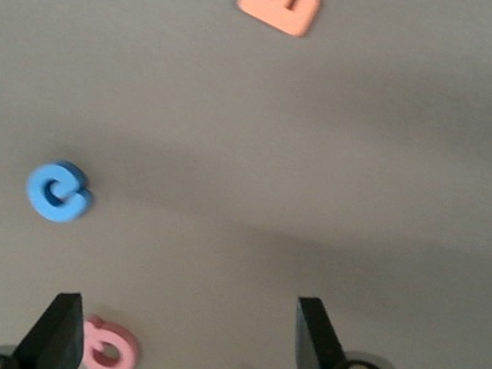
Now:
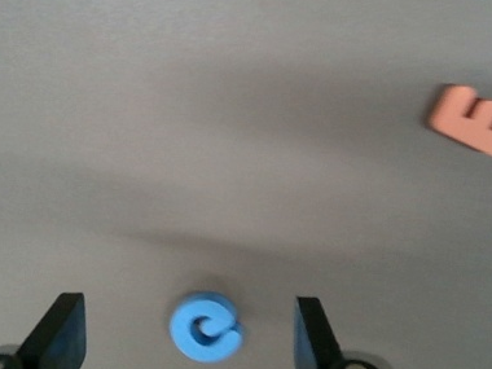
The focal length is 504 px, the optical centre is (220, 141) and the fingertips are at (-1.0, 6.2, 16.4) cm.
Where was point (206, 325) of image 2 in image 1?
[55, 187]
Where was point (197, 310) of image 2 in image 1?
[48, 173]
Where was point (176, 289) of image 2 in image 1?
[36, 155]
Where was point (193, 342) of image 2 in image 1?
[45, 202]
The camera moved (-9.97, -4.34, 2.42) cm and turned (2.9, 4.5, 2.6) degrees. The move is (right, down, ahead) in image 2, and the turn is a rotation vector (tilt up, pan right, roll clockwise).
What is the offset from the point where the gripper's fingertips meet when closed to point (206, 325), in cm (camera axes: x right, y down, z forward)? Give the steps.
Same point in image 1: (55, 187)
Lens distortion: small
With the camera's turn undone = (55, 187) rotated by (-2.9, -4.5, -2.6) degrees = (12, 223)
Parallax in x = 12 - 206 = -194 px
Pixels from centre = 12 - 220 = -208 px
Depth = (focal length * move right - pixels from centre * move ahead) / parallax = (504 * (-9.97) - (-208) * 2.42) / (-194) = (-5024.88 - (-503.36)) / (-194) = -4521.52 / (-194) = 23.3 cm
Right of the camera = (x - centre x) * depth / focal length = (206 - 220) * 23.3 / 504 = -0.6 cm
Down from the camera = (y - centre y) * depth / focal length = (325 - 141) * 23.3 / 504 = 8.5 cm
From the fingertips = (right, down, depth) - fingertips = (-0.6, 8.5, 23.3) - (-1.0, 6.2, 16.4) = (0.4, 2.3, 6.9) cm
If I closed now, would that point be between the fingertips? no
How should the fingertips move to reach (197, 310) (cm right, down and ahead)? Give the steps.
Same point in image 1: (48, 173)
Lens distortion: small
With the camera's turn undone = (48, 173) rotated by (-2.9, -4.5, -2.6) degrees = (4, 209)
Parallax in x = 4 - 197 = -193 px
Pixels from centre = 4 - 220 = -216 px
Depth = (focal length * move right - pixels from centre * move ahead) / parallax = (504 * (-9.97) - (-216) * 2.42) / (-193) = (-5024.88 - (-522.72)) / (-193) = -4502.16 / (-193) = 23.3 cm
Right of the camera = (x - centre x) * depth / focal length = (197 - 220) * 23.3 / 504 = -1.1 cm
Down from the camera = (y - centre y) * depth / focal length = (310 - 141) * 23.3 / 504 = 7.8 cm
From the fingertips = (right, down, depth) - fingertips = (-1.1, 7.8, 23.3) - (-1.0, 6.2, 16.4) = (-0.1, 1.6, 6.9) cm
If I closed now, would that point be between the fingertips? no
